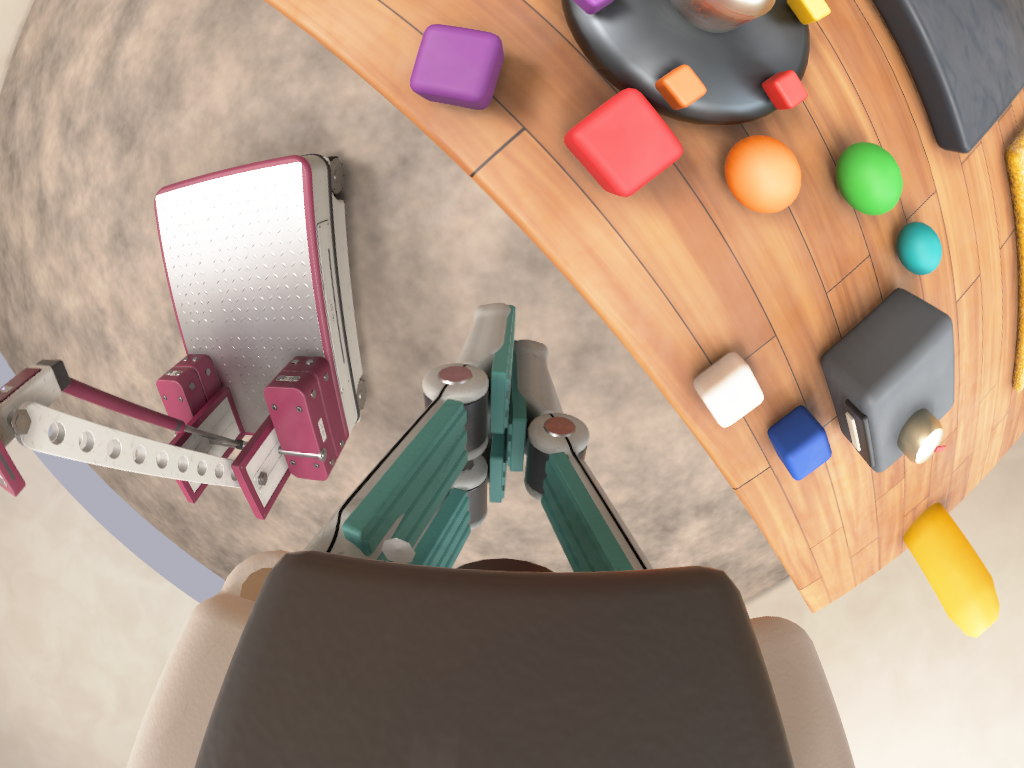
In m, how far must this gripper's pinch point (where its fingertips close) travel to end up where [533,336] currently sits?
1.06

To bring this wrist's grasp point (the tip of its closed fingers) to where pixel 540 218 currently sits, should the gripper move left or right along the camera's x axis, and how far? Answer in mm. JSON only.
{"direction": "right", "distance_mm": 22}

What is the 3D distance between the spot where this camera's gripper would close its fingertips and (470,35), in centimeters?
21.3

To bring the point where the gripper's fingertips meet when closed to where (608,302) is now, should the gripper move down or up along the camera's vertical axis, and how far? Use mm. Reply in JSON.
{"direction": "up", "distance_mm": 66}

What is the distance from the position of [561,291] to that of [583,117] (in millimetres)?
873

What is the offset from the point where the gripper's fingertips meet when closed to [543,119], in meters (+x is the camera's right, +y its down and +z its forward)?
(0.023, -0.188, 0.114)

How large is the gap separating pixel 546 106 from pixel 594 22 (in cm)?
7.3

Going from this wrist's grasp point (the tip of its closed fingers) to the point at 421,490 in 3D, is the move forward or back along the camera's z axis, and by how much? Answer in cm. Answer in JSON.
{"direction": "back", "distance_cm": 6.2}

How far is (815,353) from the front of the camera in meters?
0.33

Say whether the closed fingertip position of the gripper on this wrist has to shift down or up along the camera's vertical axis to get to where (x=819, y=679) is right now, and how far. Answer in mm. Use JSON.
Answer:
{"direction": "down", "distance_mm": 34}

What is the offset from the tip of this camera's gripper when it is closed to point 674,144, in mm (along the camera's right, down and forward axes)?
(100, -146, 72)

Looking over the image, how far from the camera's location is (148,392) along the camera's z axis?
1326 mm

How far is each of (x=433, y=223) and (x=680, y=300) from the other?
2.830 ft

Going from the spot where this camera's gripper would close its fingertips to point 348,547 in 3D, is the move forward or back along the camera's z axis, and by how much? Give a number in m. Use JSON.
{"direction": "back", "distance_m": 0.079}

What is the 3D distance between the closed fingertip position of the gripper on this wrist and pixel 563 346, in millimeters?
1081

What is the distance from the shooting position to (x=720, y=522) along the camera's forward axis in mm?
1624

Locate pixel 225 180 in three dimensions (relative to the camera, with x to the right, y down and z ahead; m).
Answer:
(-0.682, -0.484, 0.715)

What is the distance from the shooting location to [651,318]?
32.4 centimetres

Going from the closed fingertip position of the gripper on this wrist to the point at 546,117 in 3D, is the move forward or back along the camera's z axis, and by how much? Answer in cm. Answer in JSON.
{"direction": "forward", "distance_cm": 11.3}

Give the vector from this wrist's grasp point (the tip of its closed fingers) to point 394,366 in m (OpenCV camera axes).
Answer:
(-0.369, -0.055, 1.109)
